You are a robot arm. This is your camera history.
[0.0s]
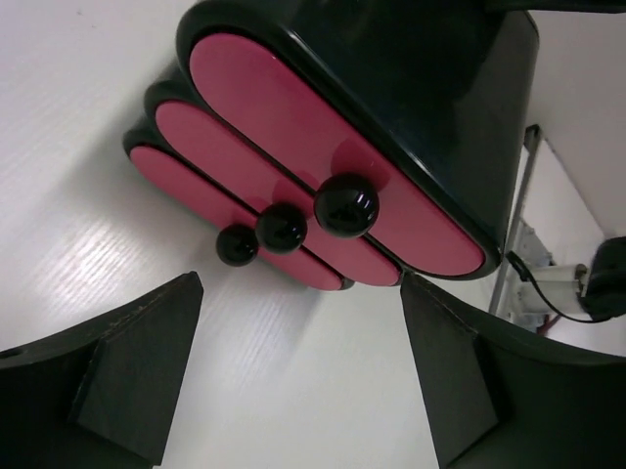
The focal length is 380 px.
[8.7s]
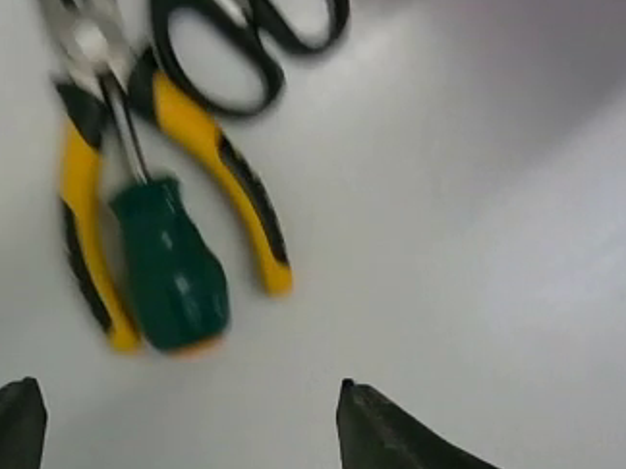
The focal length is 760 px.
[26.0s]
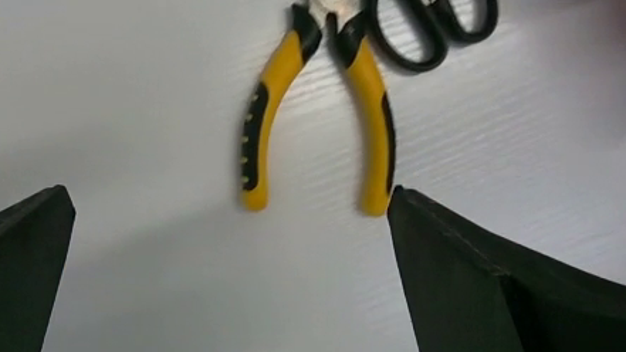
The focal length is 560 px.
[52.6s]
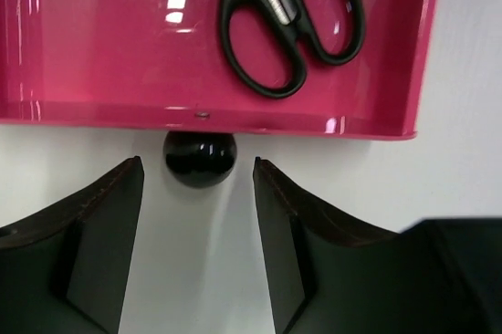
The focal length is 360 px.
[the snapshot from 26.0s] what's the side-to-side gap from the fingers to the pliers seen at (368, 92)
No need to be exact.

For the pliers seen at (368, 92): 6 cm to the right.

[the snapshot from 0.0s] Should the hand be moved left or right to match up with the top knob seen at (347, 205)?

Looks like right.

